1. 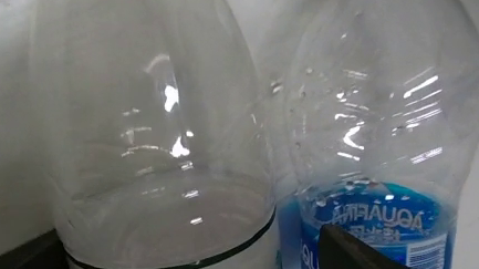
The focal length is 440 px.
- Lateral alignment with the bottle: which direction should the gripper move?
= left
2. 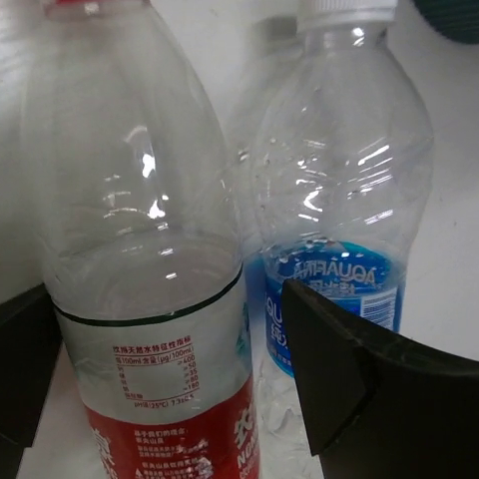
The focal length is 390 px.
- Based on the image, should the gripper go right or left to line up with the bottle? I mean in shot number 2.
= left
